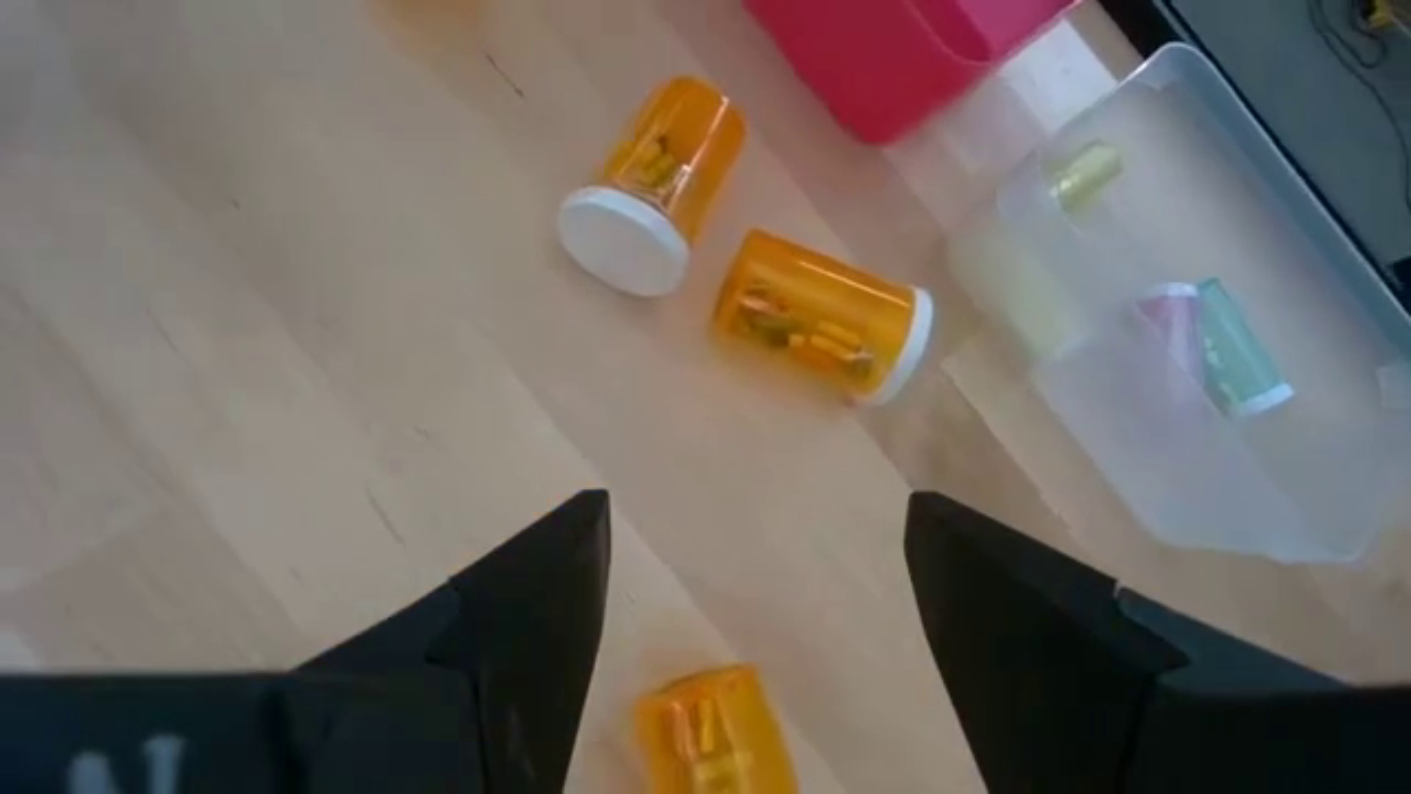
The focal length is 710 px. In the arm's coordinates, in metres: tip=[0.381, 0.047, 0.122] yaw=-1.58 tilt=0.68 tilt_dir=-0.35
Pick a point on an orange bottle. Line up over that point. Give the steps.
Orange bottle: pixel (711, 739)
Where the gripper would land: (626, 561)
Error right in the picture: about 0.023 m
Error up in the picture: about -0.053 m
Picture right, in the arm's axes = (cos(yaw), sin(yaw)) = (cos(-1.58), sin(-1.58)) = (-0.009, -1.000)
Picture up, in the arm's axes = (-sin(yaw), cos(yaw)) = (1.000, -0.009)
Move = error right * picture right + error up * picture up = 0.023 * (-0.009, -1.000) + (-0.053) * (1.000, -0.009) = (-0.053, -0.023) m
Goal = tip + move = (0.381, 0.047) + (-0.053, -0.023) = (0.328, 0.024) m
Length of the move = sqrt((-0.053)^2 + (-0.023)^2) = 0.058 m
Lined up before the move (within 0.02 m)? 0.058 >= 0.02, so no
